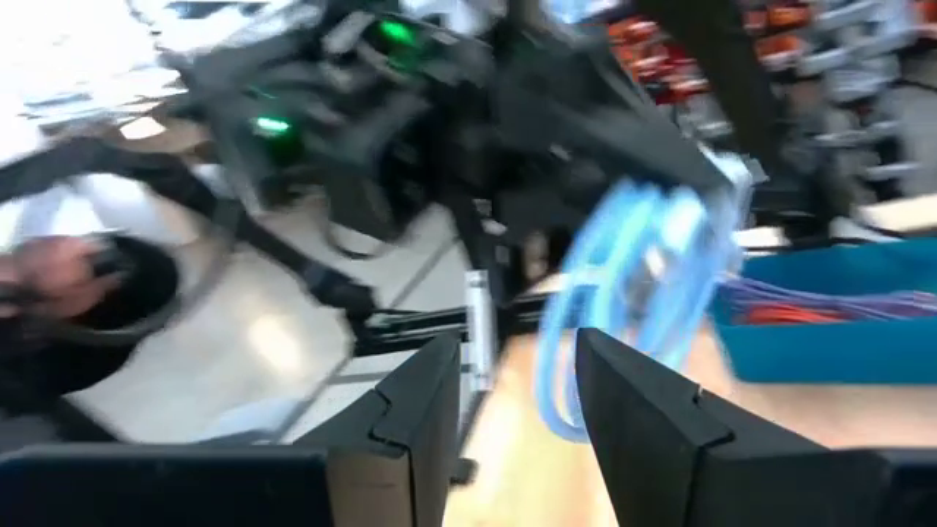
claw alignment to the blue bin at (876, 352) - right 306 mm, down 136 mm
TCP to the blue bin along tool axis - 223 mm
